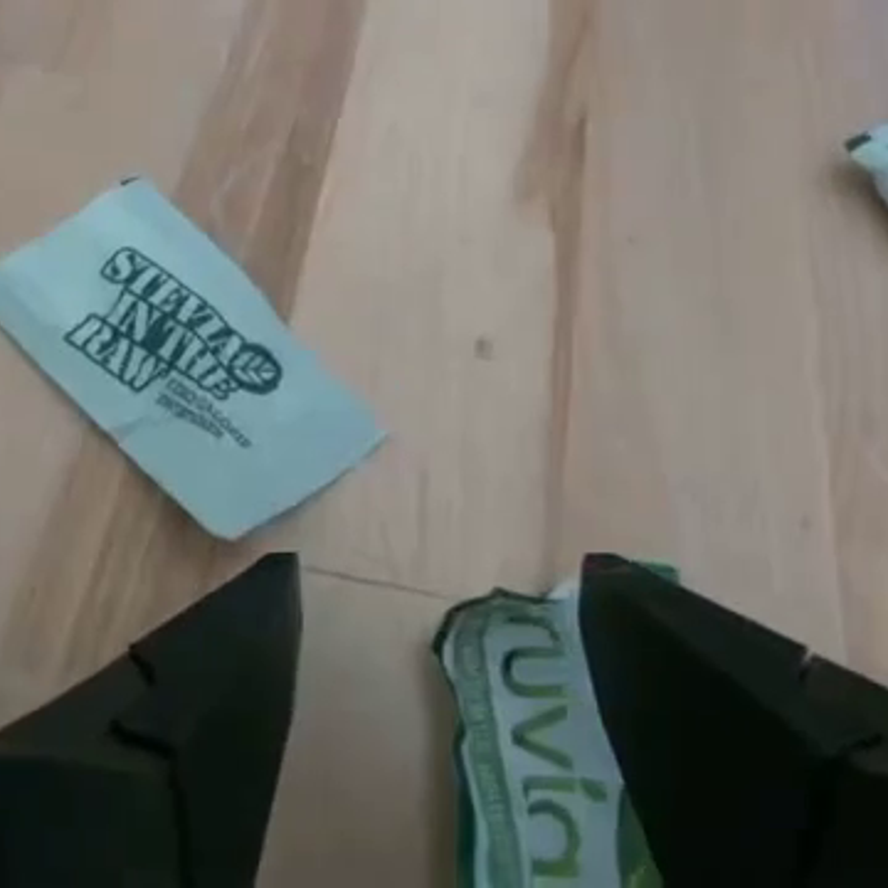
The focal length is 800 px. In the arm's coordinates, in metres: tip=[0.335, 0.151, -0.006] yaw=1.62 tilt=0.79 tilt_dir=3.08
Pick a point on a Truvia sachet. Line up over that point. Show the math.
Truvia sachet: pixel (526, 743)
Spot straight below the gripper: (427, 598)
Error right in the image ≈ 0.013 m
Error up in the image ≈ -0.020 m
Image right, in the arm's axes = (cos(yaw), sin(yaw)) = (cos(1.62), sin(1.62)) = (-0.049, 0.999)
Image up, in the arm's axes = (-sin(yaw), cos(yaw)) = (-0.999, -0.049)
Move = error right × image right + error up × image up = 0.013 × (-0.049, 0.999) + (-0.020) × (-0.999, -0.049) = (0.019, 0.014) m
New position = tip + move = (0.335, 0.151) + (0.019, 0.014) = (0.354, 0.165) m
Distance to move = √(0.019² + 0.014²) = 0.024 m
Lined up before the move (within 0.02 m)? 0.024 ≥ 0.02, so no
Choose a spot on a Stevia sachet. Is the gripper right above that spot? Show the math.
Stevia sachet: pixel (176, 388)
Spot straight below the gripper: (427, 598)
Error right in the image ≈ -0.039 m
Error up in the image ≈ 0.030 m
Image right, in the arm's axes = (cos(yaw), sin(yaw)) = (cos(1.62), sin(1.62)) = (-0.049, 0.999)
Image up, in the arm's axes = (-sin(yaw), cos(yaw)) = (-0.999, -0.049)
Move = error right × image right + error up × image up = -0.039 × (-0.049, 0.999) + 0.030 × (-0.999, -0.049) = (-0.028, -0.040) m
New position = tip + move = (0.335, 0.151) + (-0.028, -0.040) = (0.307, 0.111) m
Distance to move = √((-0.028)² + (-0.040)²) = 0.049 m
Lined up (within 0.02 m)? 0.049 ≥ 0.02, so no
